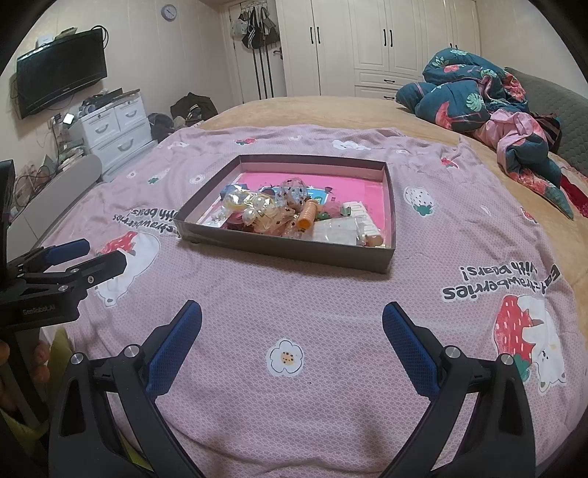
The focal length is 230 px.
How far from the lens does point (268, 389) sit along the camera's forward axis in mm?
161

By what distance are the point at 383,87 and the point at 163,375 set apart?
9.100 feet

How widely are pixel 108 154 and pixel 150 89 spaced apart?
1027 mm

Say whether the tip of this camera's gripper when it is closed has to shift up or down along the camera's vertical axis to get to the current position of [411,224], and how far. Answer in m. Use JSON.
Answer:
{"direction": "up", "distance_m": 0.060}

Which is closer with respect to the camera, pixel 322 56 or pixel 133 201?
pixel 133 201

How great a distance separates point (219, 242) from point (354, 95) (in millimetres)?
2569

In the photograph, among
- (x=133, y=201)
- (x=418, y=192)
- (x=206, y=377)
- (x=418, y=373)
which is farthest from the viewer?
(x=133, y=201)

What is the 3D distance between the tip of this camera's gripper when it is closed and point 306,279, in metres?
0.13

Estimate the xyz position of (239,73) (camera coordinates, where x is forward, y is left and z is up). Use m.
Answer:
(2.598, 0.777, 2.481)

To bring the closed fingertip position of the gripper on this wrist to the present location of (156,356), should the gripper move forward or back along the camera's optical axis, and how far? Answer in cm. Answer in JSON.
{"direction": "back", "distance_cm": 6.7}

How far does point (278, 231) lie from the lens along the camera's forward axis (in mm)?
292

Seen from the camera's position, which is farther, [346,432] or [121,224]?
[121,224]

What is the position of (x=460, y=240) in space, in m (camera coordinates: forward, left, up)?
(0.256, -0.240, 0.001)

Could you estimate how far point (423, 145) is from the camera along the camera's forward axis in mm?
523

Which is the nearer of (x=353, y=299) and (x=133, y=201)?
(x=353, y=299)

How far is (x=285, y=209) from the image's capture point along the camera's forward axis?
29.9 centimetres

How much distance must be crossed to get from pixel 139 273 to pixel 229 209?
168 millimetres

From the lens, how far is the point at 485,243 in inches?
9.57

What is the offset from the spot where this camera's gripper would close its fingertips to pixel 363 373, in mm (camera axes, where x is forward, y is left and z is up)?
(32, -59, -75)

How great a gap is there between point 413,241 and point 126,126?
172.9cm

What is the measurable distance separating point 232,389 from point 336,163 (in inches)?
15.47

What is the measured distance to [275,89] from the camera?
2.67 m

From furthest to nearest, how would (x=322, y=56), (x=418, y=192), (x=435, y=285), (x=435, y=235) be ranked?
(x=322, y=56) → (x=418, y=192) → (x=435, y=235) → (x=435, y=285)

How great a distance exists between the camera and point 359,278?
24.4 centimetres

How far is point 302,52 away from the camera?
6.102 feet

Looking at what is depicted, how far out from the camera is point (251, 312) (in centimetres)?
22.4

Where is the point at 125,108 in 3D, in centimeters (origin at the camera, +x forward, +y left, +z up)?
(102.5, 114.6, 91.2)
